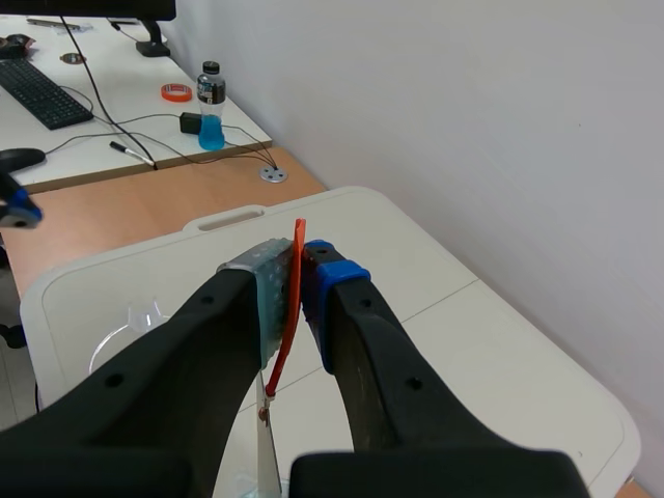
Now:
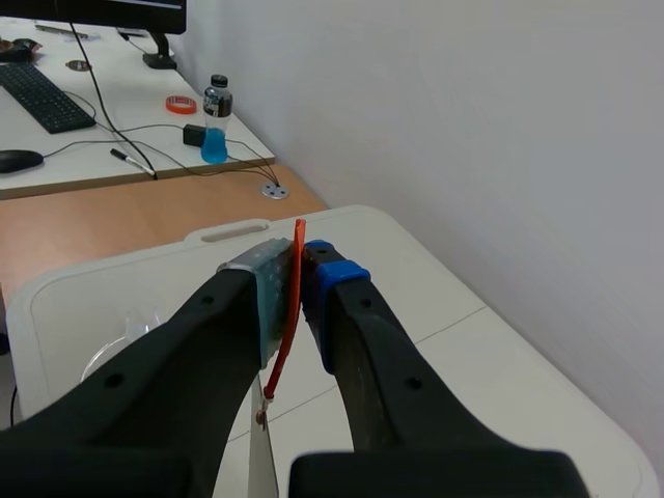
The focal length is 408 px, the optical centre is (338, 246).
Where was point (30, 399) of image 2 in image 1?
[48, 385]
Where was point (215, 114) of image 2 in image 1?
[209, 101]
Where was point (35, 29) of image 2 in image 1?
[27, 23]
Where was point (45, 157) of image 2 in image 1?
[46, 153]
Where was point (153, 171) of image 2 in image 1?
[152, 162]
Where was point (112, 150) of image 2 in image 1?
[111, 143]
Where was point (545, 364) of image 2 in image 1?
[535, 333]
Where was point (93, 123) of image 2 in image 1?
[91, 117]
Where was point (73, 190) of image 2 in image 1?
[76, 184]
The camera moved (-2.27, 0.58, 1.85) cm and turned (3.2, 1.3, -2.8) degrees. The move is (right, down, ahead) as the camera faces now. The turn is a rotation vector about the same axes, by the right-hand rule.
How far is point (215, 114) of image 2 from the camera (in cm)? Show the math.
Same point in image 1: (209, 101)
Lens distortion: small
Corrected for the turn = (209, 101) rotated by (-3.2, -1.3, 2.8) degrees = (208, 119)
Shift in x = 208 − 215 = -7 px, too small to triangulate
Depth by eye ≈ 98.9 cm
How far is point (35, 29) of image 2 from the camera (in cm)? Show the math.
Same point in image 1: (27, 23)
Lens distortion: small
Corrected for the turn = (27, 23) rotated by (-3.2, -1.3, 2.8) degrees = (32, 33)
Shift in y = 33 − 29 = 4 px, too small to triangulate
Depth by eye ≈ 140.8 cm
